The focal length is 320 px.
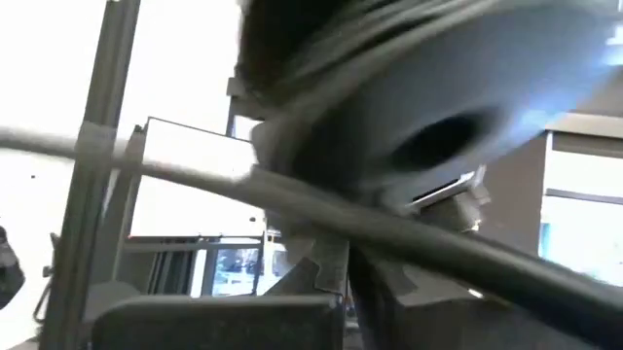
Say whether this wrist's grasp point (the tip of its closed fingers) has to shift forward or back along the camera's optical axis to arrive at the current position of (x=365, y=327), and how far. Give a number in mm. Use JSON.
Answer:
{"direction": "back", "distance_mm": 31}

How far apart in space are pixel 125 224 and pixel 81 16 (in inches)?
61.08

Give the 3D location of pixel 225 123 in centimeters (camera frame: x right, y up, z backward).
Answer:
(-98.4, 55.4, -334.8)

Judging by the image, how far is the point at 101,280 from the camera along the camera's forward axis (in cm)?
211.6

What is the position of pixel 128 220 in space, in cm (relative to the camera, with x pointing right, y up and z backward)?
(-134.8, -31.7, -221.4)

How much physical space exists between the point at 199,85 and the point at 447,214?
3.292m

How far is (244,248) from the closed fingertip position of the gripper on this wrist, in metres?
3.117

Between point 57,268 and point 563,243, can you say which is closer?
point 57,268

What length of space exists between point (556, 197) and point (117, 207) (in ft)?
12.714

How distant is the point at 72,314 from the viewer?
1.322 ft

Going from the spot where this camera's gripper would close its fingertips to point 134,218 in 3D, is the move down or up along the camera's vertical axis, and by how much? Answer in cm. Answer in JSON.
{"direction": "down", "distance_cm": 28.9}

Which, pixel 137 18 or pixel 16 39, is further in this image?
pixel 16 39

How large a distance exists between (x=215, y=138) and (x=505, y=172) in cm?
272.7

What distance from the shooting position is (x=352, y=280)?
0.088 meters

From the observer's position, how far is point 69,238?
0.404 metres

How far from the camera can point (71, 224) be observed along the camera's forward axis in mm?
406

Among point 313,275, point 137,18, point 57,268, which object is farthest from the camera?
point 137,18

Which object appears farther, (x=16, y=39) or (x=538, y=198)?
(x=538, y=198)

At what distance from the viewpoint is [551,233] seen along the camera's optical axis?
3027mm

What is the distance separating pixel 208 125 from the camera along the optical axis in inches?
125.46

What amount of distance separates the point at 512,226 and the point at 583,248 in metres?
0.722

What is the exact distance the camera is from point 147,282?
240.1 cm

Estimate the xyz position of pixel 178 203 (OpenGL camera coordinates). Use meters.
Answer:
(-1.104, -0.223, -2.485)

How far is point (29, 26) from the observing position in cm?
203.4

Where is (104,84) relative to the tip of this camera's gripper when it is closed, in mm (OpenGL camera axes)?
(-299, 143, -311)

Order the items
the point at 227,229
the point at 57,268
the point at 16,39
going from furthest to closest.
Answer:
the point at 227,229
the point at 16,39
the point at 57,268

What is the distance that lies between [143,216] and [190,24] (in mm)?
1871
